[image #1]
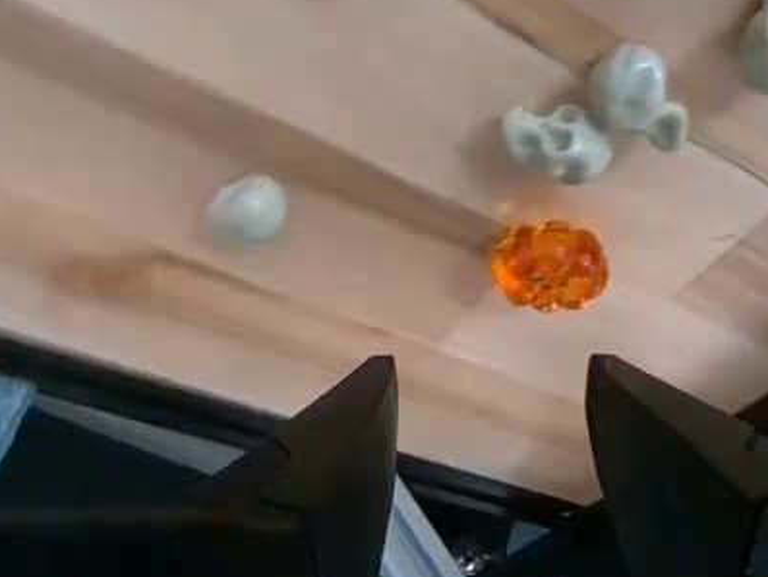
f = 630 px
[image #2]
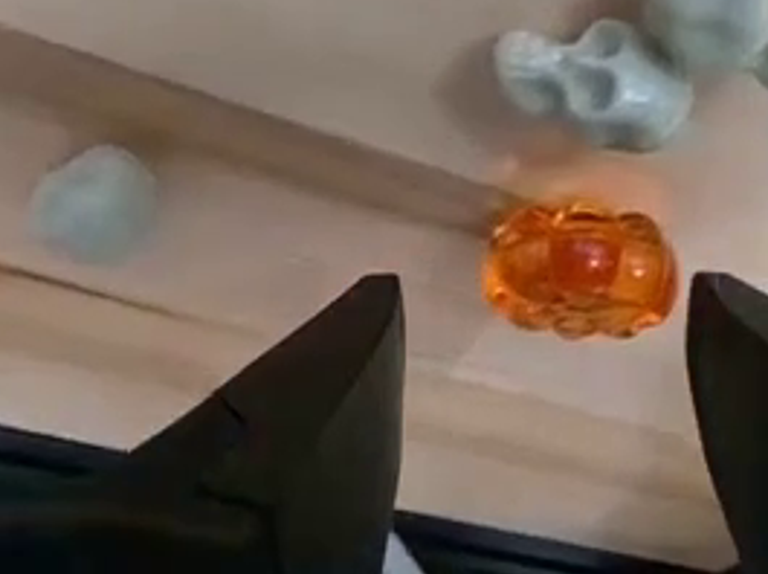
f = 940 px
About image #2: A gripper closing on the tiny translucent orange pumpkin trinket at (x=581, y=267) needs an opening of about 0.023 meters.
